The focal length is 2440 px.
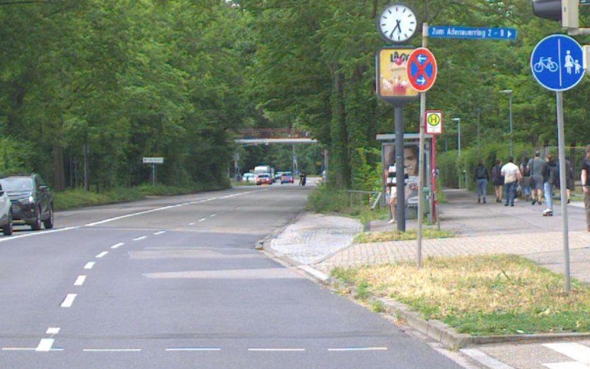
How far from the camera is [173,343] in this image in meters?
22.0

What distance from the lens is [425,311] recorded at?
81.8ft

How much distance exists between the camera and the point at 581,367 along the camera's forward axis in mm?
18726

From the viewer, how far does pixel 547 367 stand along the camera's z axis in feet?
62.1

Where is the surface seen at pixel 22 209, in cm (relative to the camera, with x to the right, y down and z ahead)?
(-688, 63, 6165)

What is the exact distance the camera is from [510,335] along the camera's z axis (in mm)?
21076

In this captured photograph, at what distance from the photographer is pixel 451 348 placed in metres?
21.3

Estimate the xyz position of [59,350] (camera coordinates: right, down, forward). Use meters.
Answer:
(-2.02, 1.41, 20.86)

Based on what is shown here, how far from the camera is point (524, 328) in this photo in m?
21.6

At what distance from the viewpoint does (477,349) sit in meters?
20.8

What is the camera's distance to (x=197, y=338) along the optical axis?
74.4 ft
